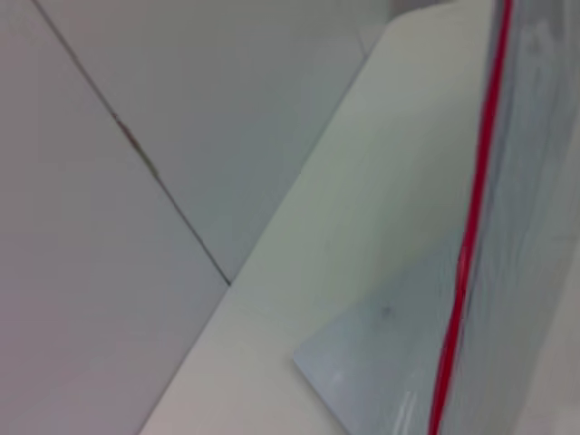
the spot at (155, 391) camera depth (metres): 0.406
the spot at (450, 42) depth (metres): 0.653
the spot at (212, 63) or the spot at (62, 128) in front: spot at (62, 128)
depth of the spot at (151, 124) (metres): 0.398
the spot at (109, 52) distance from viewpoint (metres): 0.365
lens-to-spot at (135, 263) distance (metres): 0.387
